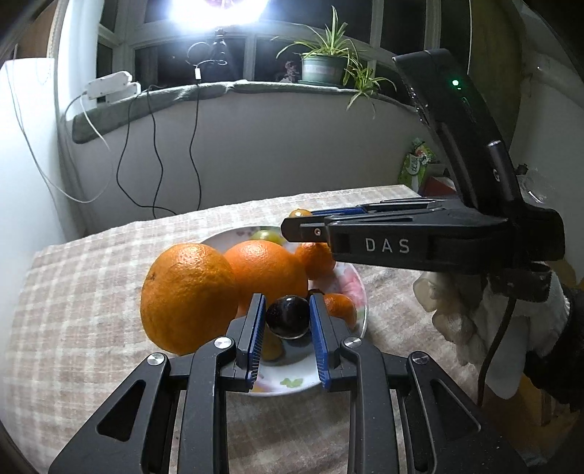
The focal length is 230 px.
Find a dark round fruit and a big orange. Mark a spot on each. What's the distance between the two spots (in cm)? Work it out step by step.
Dark round fruit: pixel (287, 317), depth ≈ 11.2 cm
Big orange: pixel (188, 297), depth ≈ 10.3 cm
Gap across the image ≈ 5.1 cm
Depth gap = 11.2 − 10.3 = 0.9 cm
Distance = √(gap across the image² + depth gap²) = √(5.1² + 0.9²) = 5.2 cm
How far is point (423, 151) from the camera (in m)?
0.731
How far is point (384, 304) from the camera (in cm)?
21.7
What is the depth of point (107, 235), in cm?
26.1
